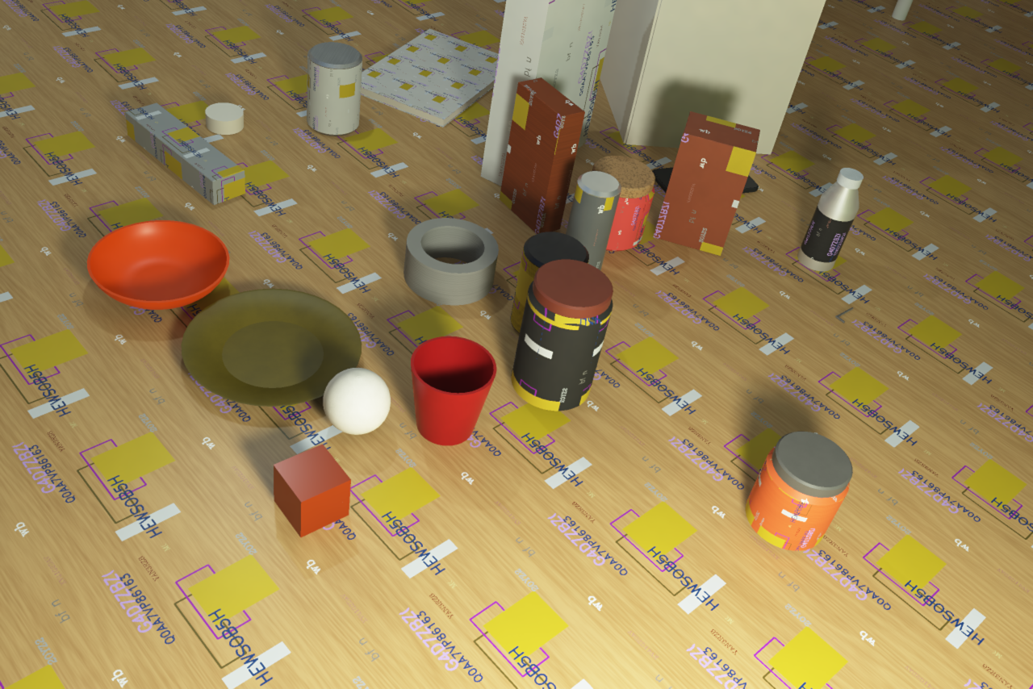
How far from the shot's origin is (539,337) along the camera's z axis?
1.039m

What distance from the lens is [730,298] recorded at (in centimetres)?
130.3

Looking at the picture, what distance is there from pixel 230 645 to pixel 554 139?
2.308 feet

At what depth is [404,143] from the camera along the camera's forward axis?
4.806 ft

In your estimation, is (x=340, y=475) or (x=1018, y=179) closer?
(x=340, y=475)

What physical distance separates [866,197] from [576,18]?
0.542 m

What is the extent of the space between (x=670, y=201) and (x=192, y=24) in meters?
0.842

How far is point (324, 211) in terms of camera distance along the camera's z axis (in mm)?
1312

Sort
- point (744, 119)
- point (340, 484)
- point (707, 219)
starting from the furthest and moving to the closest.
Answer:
1. point (744, 119)
2. point (707, 219)
3. point (340, 484)

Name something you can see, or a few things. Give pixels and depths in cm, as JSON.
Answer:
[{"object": "cube", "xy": [311, 490], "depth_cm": 91.1}, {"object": "ball", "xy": [357, 401], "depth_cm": 99.1}]

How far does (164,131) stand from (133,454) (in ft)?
1.733

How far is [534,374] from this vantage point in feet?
3.511

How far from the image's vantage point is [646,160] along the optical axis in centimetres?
152.8

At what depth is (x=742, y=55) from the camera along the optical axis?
1.478 m

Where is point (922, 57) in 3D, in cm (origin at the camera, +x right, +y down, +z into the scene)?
(78.1, -55.3, 197.6)

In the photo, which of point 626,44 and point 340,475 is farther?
point 626,44

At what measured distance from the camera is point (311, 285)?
120.0 cm

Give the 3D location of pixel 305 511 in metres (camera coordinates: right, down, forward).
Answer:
(-0.187, 0.148, 0.911)
